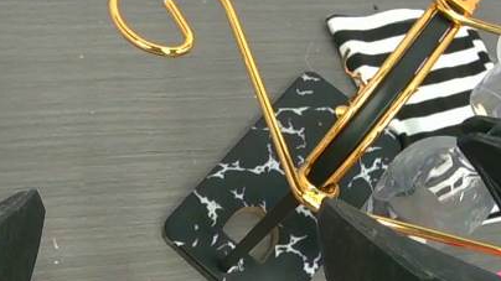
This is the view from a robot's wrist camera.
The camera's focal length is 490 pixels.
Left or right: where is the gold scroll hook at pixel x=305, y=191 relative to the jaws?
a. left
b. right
b. right
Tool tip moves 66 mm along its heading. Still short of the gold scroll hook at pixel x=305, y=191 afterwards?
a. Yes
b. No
b. No
